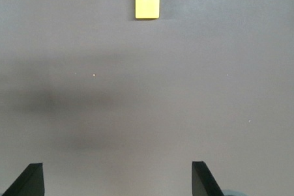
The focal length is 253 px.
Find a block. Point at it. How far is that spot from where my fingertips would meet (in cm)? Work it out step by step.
Where the fingertips would meet: at (117, 166), depth ≈ 16.4 cm
Block: at (147, 6), depth ≈ 52.4 cm
Ahead = object depth − fingertip depth = 52.4 − 16.4 = 36.0 cm
Right of the fingertips ≈ 3.8 cm
Down from the fingertips ≈ -20.3 cm
Distance = √(ahead² + right² + down²) = √(36.0² + 3.8² + (-20.3)²) = 41.5 cm
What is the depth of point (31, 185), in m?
0.136
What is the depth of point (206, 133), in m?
0.620
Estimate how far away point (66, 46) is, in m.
0.591
